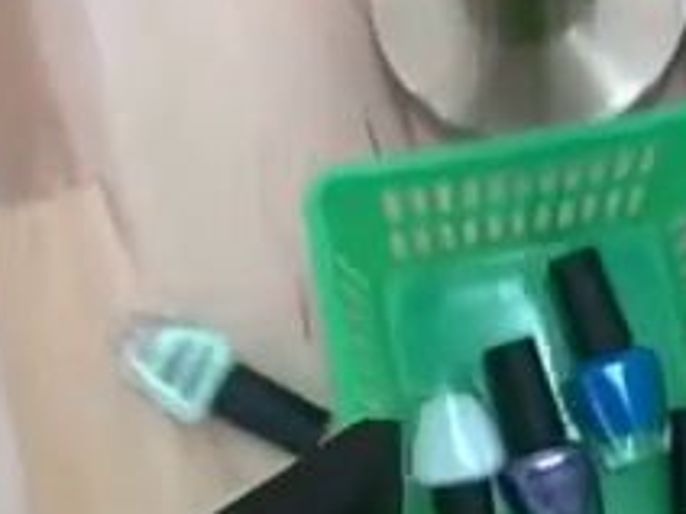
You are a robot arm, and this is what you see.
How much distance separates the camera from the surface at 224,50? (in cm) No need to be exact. 34 cm.
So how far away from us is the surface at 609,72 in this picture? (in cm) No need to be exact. 31 cm.
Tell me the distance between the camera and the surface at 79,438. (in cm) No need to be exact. 32 cm.
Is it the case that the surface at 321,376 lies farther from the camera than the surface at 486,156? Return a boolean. True
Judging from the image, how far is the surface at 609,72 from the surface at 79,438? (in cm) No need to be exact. 19 cm.
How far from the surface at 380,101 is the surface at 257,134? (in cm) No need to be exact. 4 cm.
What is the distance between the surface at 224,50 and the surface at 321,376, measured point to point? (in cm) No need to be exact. 11 cm.
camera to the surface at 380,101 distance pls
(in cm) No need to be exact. 34 cm.
